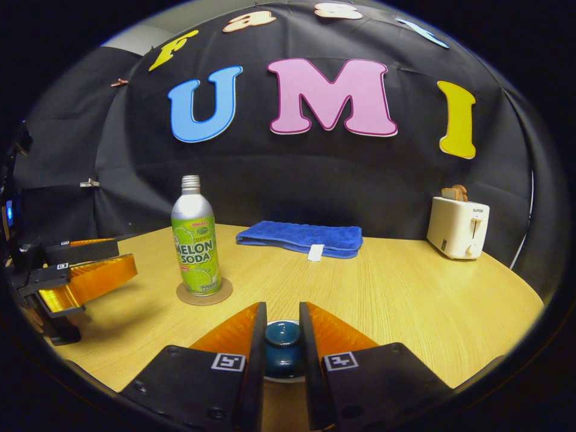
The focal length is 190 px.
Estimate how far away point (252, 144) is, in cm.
58.2
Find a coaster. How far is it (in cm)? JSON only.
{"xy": [205, 300], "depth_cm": 25.7}
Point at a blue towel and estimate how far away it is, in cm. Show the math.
Location: (299, 237)
Opposite edges: (237, 235), (361, 243)
Span in pixels = √((361 − 237)² + (243 − 235)²) = 124 px
Real span ≈ 37.2 cm
Depth = focal length × real span ÷ span in pixels = 190 × 37.2 ÷ 124 = 57.0 cm
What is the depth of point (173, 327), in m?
0.183
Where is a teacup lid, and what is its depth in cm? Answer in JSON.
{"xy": [281, 340], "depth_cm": 9.7}
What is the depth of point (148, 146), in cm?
66.7
